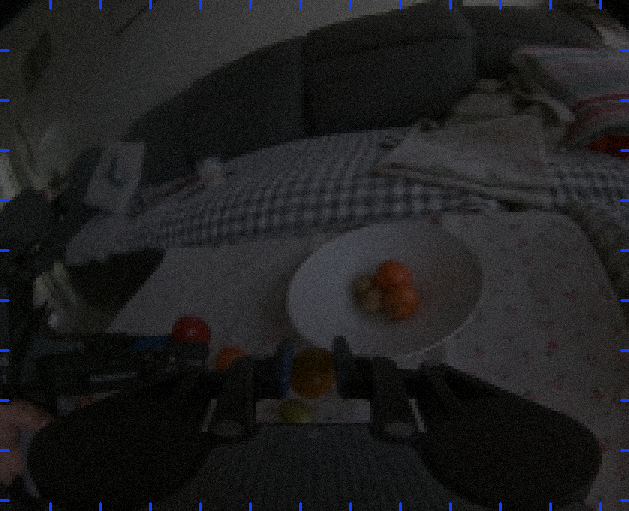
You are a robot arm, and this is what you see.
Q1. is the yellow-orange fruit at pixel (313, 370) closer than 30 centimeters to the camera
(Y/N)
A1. Y

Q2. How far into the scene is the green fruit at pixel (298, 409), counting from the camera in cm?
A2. 23.2 centimeters

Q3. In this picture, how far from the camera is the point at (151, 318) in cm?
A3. 45.6 centimeters

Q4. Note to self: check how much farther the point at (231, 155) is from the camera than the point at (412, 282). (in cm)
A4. 73.0 centimeters

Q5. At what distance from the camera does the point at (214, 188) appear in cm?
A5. 72.5 centimeters

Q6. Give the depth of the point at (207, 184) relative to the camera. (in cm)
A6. 76.4 centimeters

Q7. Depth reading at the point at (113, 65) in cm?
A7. 116.7 centimeters

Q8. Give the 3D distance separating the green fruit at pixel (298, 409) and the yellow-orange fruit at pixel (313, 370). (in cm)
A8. 12.7 centimeters

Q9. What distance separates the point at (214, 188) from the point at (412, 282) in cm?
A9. 59.6 centimeters

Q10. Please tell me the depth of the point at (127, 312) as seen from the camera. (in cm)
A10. 49.9 centimeters

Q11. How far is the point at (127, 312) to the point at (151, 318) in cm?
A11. 9.9 centimeters

